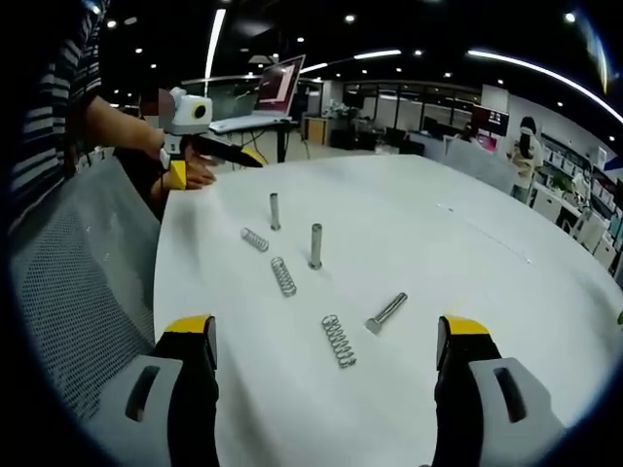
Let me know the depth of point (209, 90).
390.6 cm
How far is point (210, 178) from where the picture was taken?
49.9 cm
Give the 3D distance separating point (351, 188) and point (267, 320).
39.2 cm
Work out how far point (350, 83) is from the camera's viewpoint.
472.9 cm
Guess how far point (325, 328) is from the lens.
17.9 cm
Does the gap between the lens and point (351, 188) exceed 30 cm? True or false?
True
